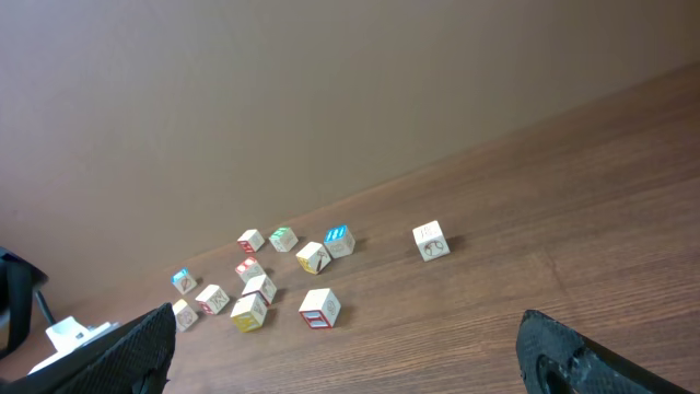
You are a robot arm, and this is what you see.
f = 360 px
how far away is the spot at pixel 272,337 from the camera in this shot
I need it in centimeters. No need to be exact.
~41 cm
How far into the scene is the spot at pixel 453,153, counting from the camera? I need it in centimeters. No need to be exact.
~60 cm
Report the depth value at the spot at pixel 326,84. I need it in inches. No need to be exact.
~23 in
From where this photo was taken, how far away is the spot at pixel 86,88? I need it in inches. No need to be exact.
~24 in
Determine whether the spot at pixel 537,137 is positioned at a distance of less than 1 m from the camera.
yep
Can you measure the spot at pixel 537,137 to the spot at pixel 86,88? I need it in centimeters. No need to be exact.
~75 cm
